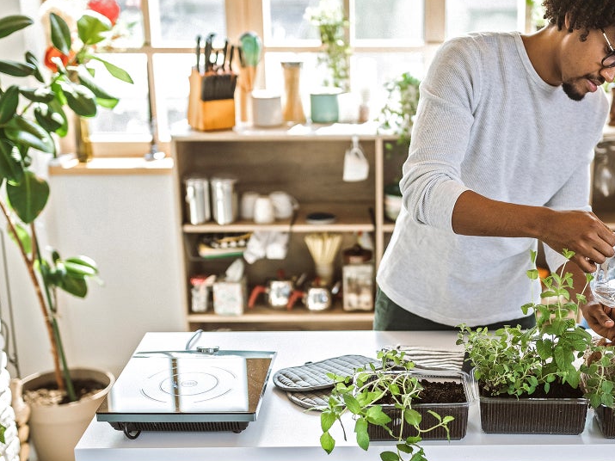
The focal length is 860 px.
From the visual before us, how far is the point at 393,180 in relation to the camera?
3.46m

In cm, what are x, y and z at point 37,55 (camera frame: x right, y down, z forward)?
(-104, -68, 345)

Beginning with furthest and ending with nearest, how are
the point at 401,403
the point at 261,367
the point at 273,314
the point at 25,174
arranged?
1. the point at 273,314
2. the point at 25,174
3. the point at 261,367
4. the point at 401,403

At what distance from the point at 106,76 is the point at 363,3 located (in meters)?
1.08

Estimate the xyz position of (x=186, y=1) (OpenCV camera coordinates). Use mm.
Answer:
(-482, -919, 3519)

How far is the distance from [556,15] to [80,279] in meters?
2.08

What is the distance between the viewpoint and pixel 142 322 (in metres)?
3.68

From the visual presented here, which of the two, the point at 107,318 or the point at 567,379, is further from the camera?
the point at 107,318

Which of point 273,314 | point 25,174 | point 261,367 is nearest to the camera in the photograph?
point 261,367

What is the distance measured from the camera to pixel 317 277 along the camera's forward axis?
3.57 metres

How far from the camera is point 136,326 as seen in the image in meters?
3.68

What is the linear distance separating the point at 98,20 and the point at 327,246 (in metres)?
1.19

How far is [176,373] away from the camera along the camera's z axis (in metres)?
1.62

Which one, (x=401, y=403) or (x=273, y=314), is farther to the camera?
(x=273, y=314)

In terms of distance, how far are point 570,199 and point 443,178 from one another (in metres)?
0.46

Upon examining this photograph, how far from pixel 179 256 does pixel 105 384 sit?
1.82 feet

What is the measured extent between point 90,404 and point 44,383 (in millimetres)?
285

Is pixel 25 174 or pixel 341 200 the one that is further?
pixel 341 200

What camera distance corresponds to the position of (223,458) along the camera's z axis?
4.83ft

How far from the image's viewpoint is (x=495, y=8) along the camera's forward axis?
3.41 meters

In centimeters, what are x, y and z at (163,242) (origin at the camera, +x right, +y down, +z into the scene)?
(-58, 5, 358)

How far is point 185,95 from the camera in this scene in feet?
11.9

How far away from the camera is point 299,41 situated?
11.5 feet
